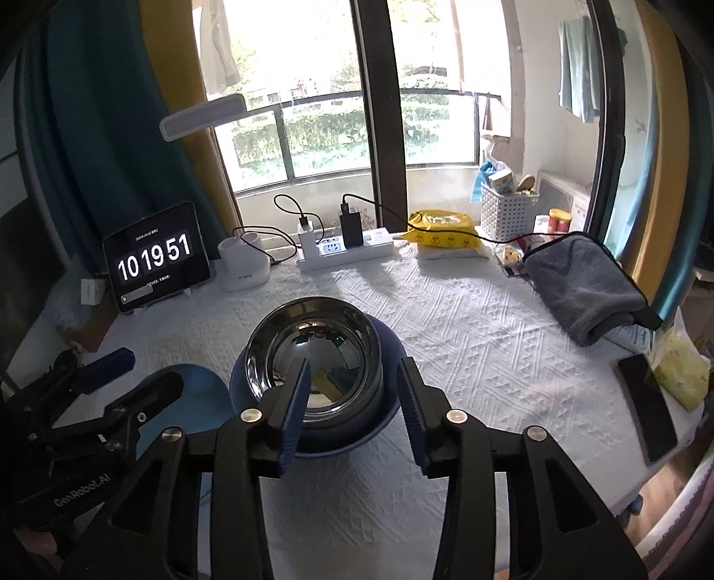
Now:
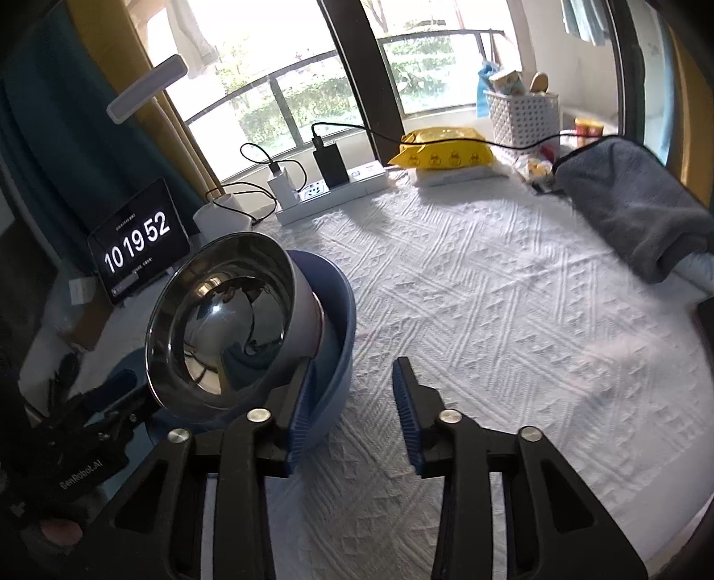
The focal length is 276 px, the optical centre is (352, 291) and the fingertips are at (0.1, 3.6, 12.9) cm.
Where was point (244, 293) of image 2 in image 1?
[329, 338]
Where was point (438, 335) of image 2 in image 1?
[436, 374]
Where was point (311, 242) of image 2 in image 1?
[332, 293]
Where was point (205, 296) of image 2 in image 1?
[298, 334]
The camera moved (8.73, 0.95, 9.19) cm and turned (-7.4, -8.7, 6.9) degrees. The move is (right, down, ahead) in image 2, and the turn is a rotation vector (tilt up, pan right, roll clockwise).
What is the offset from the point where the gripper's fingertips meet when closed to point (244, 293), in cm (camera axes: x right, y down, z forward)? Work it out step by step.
Match in image 1: (329, 338)
Lens distortion: small
Corrected for the turn = (329, 338) rotated by (7.4, 8.7, -6.9) degrees = (375, 302)
Shift in x = 375 - 244 = 131 px
Pixels from centre = 375 - 352 = 23 px
Depth = (focal length * move right - pixels from centre * move ahead) / shift = (276 * 8.73 - 23 * 9.19) / 131 = (2409.48 - 211.37) / 131 = 2198.11 / 131 = 16.8 cm
Right of the camera: about -7.0 cm
Down from the camera: about 0.1 cm
Offset = (right, down, depth) - fingertips = (-7.0, 0.1, 16.8) - (0.1, 3.6, 12.9) = (-7.1, -3.5, 3.9) cm
Between the fingers? no
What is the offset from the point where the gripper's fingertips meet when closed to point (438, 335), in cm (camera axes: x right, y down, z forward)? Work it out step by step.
Match in image 1: (436, 374)
Lens distortion: too large to triangulate
Depth: about 20.4 cm
Right of the camera: about 6.6 cm
Down from the camera: about 3.4 cm
Offset = (right, down, depth) - fingertips = (6.6, 3.4, 20.4) - (0.1, 3.6, 12.9) = (6.5, -0.2, 7.5) cm
Between the fingers? no
